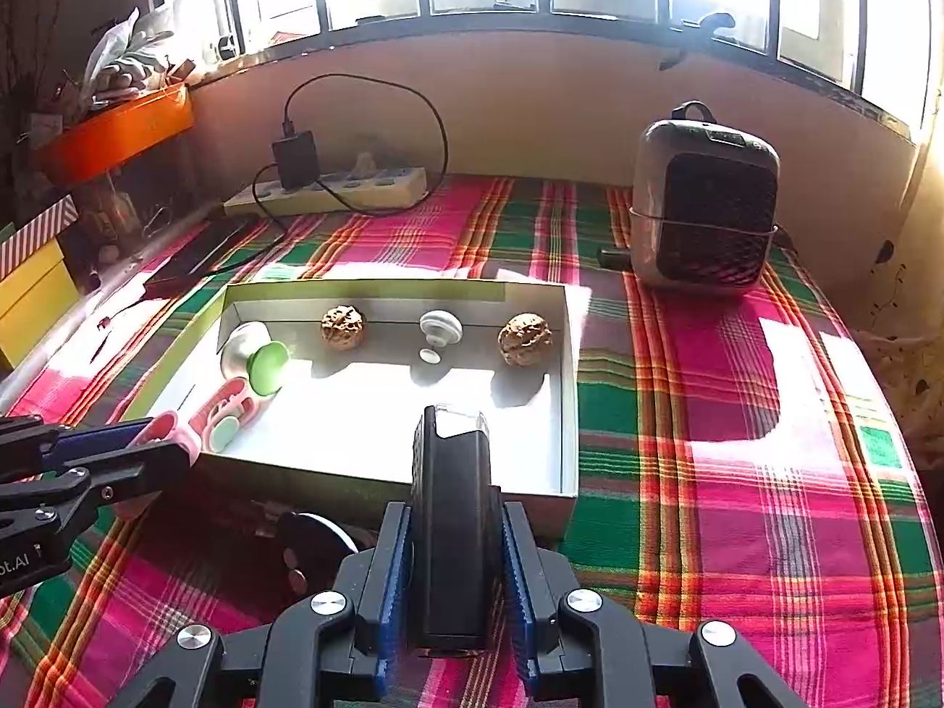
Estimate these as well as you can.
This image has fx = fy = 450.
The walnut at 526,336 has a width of 3.1cm.
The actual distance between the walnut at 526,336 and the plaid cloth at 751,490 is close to 14.7cm.
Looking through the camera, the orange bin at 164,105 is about 40.6cm away.
